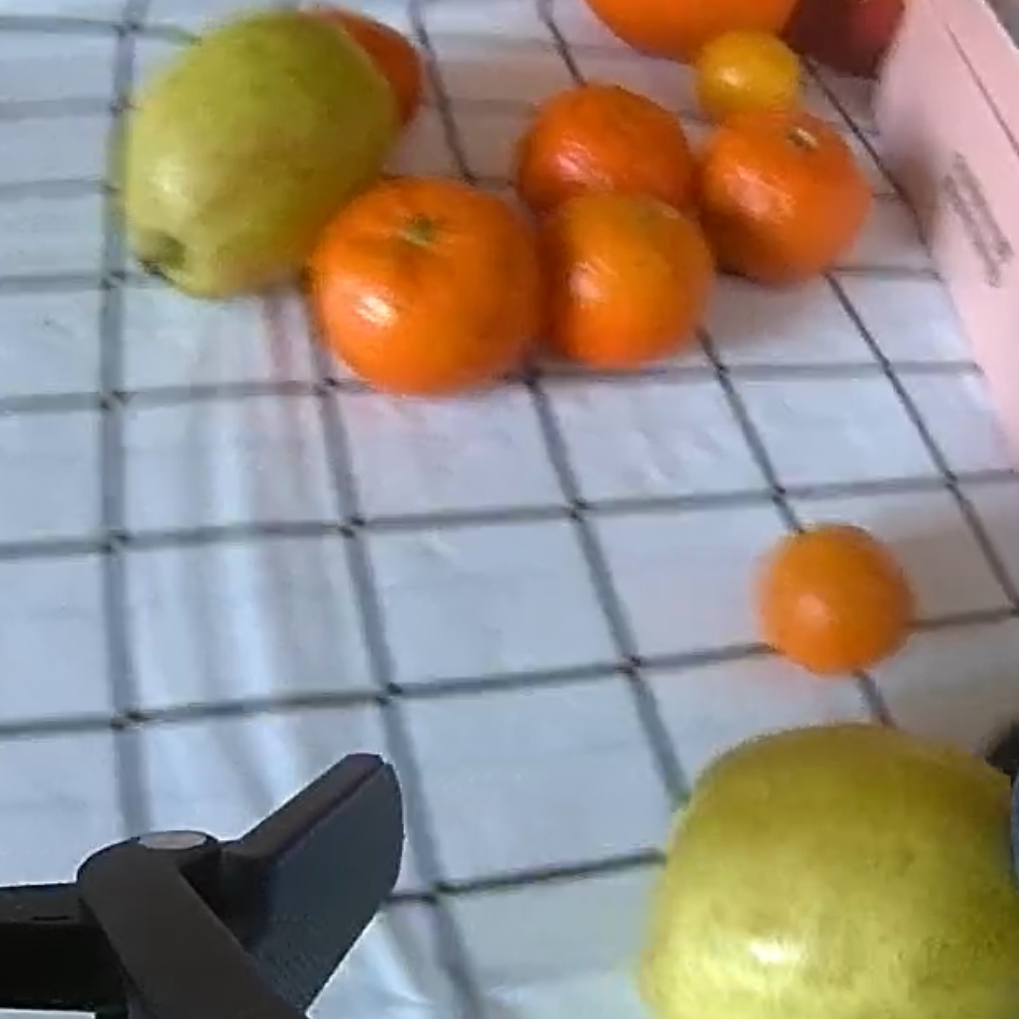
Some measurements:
> Which is the shorter object by length in real life, the green-yellow fruit at <275, 116> or the small orange fruit at <836, 601>?
Options: the green-yellow fruit | the small orange fruit
the small orange fruit
> In this image, would the small orange fruit at <836, 601> be right or left of the green-yellow fruit at <275, 116>?
Options: left | right
right
> Picture-wise, does getting the green-yellow fruit at <275, 116> to the small orange fruit at <836, 601> require moving it down or up?
Options: down | up
down
